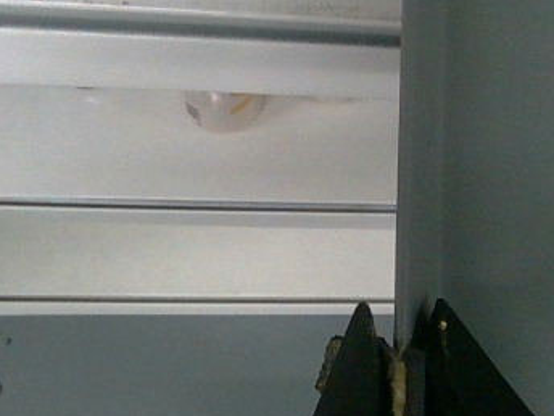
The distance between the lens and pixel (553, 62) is 11.4 centimetres.
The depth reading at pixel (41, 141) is 52.2 centimetres.
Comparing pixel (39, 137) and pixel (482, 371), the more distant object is pixel (39, 137).
